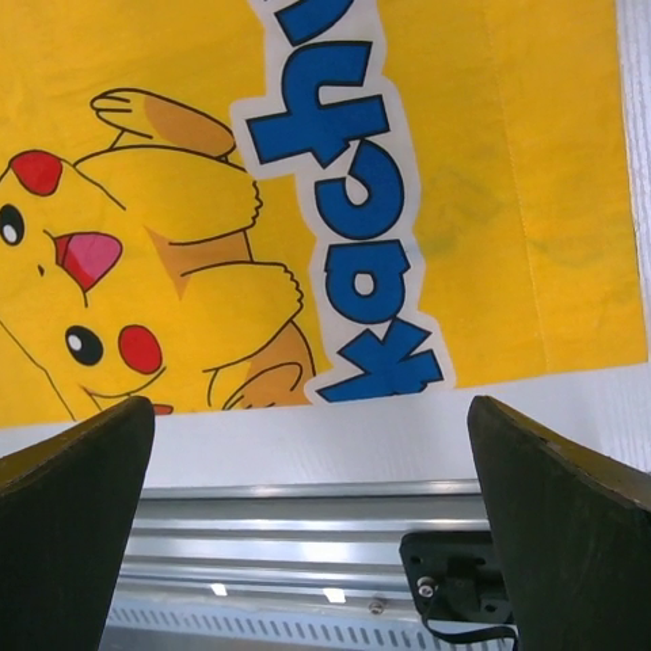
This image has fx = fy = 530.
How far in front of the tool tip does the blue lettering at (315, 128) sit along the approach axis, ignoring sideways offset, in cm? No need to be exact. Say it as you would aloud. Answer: Fifteen centimetres.
